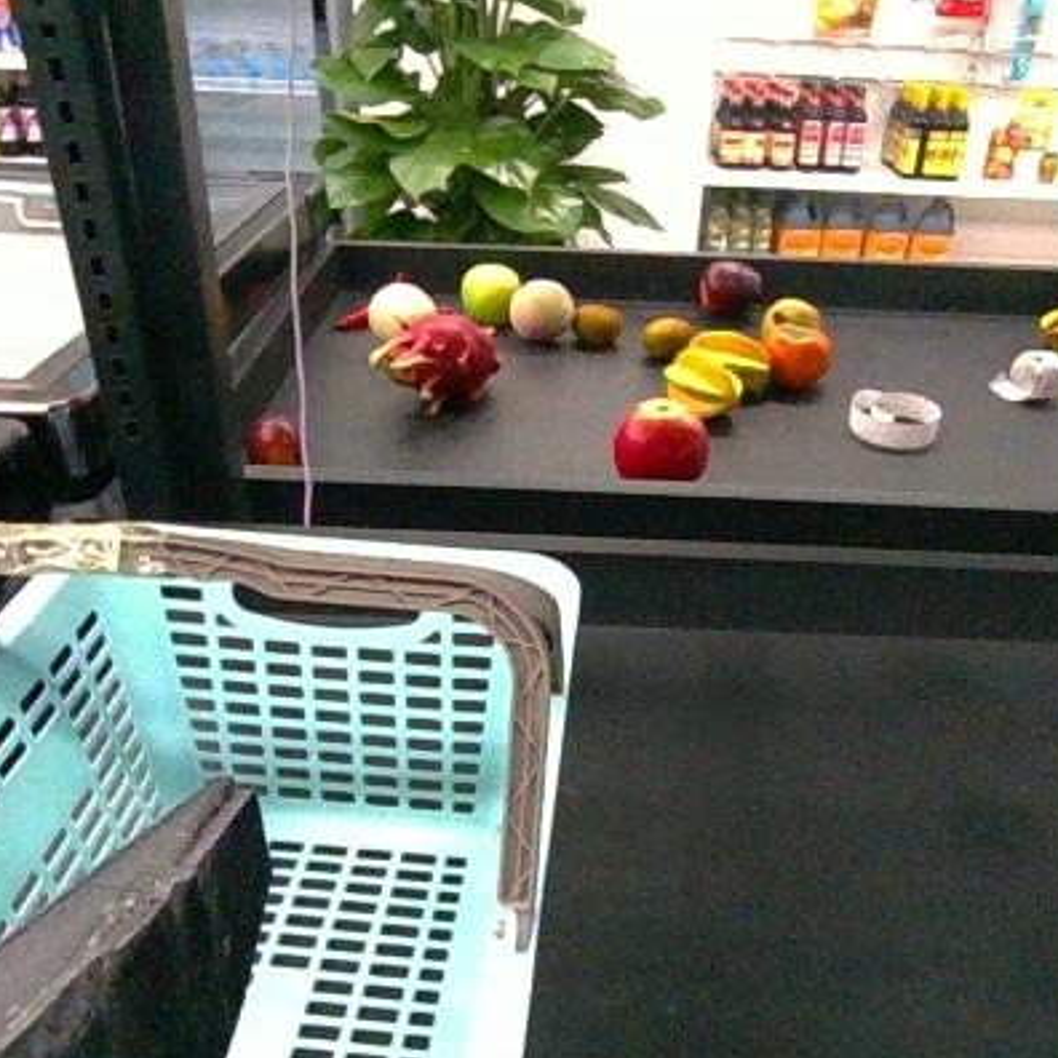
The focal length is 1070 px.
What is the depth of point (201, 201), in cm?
80.3
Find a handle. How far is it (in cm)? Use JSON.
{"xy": [519, 613], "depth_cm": 35.6}
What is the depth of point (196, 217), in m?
0.787
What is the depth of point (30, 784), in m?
0.526
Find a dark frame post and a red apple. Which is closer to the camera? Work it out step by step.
Dark frame post: at (97, 12), depth ≈ 69.4 cm
Red apple: at (728, 284), depth ≈ 148.6 cm
Compare the depths: 69.4 < 148.6
Closer to the camera: dark frame post
